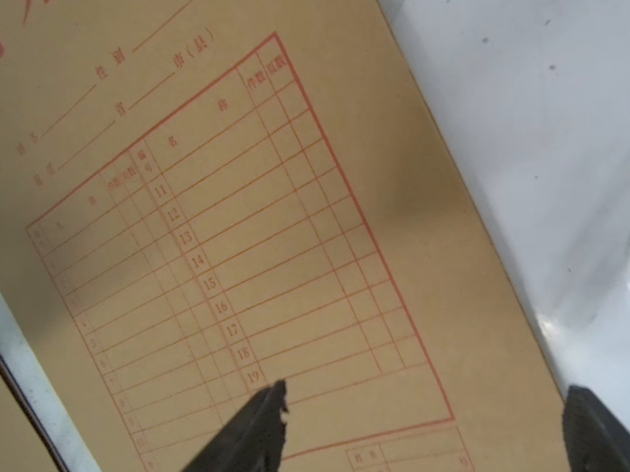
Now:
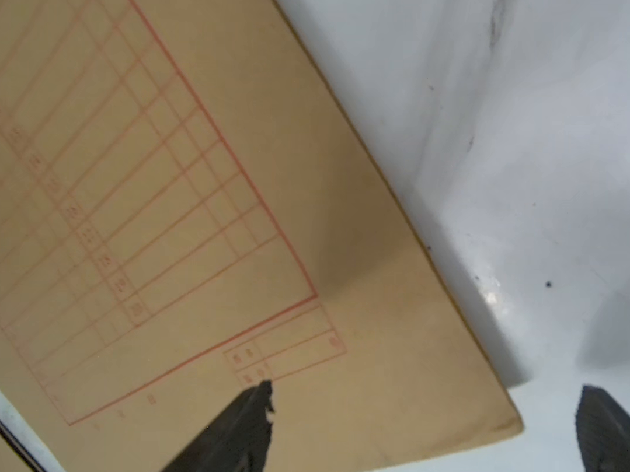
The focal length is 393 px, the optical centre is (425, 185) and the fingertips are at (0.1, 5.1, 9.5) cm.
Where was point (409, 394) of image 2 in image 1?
out of view
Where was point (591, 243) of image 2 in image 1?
out of view
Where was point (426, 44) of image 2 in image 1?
[573, 239]
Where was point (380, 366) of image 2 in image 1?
out of view
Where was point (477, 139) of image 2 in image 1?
[598, 316]
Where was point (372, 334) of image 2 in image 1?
[498, 460]
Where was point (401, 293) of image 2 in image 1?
[537, 430]
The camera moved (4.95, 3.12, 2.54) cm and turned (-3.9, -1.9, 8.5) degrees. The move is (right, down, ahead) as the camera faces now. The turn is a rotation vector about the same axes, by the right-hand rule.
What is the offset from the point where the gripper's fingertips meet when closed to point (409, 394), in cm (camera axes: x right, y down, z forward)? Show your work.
Match in image 1: out of view, so can't triangulate
Depth by eye ~ 12.4 cm
Right of the camera ~ -0.5 cm
Down from the camera ~ 6.2 cm
Offset = (right, down, depth) - fingertips = (-0.5, 6.2, 12.4) - (0.1, 5.1, 9.5) = (-0.6, 1.1, 2.9) cm
Would closing now pinch that exact spot? no
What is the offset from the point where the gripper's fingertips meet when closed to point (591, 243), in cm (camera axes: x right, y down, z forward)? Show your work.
Match in image 1: out of view, so can't triangulate
Depth by eye ~ 9.5 cm
Right of the camera = (x - centre x) * depth / focal length = (591 - 425) * 9.5 / 393 = 4.0 cm
Down from the camera = (y - centre y) * depth / focal length = (243 - 185) * 9.5 / 393 = 1.4 cm
Offset = (right, down, depth) - fingertips = (4.0, 1.4, 9.5) - (0.1, 5.1, 9.5) = (3.9, -3.7, 0.0) cm
Would closing now pinch that exact spot? no
